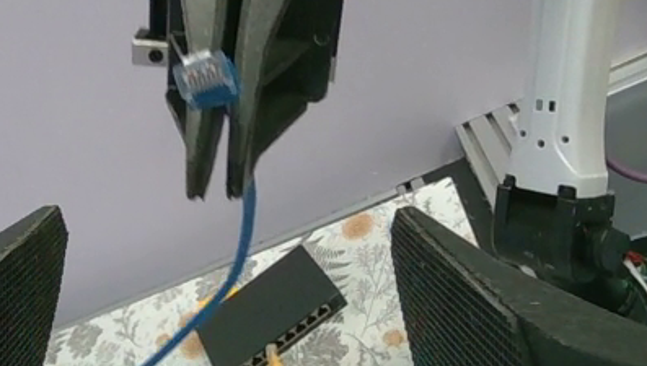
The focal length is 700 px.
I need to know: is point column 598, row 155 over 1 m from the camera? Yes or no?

no

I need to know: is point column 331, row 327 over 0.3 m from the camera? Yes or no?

yes

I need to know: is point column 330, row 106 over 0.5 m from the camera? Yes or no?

yes

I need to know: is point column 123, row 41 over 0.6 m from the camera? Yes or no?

yes

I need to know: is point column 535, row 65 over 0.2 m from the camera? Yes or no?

yes

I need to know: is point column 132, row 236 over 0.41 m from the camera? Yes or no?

yes

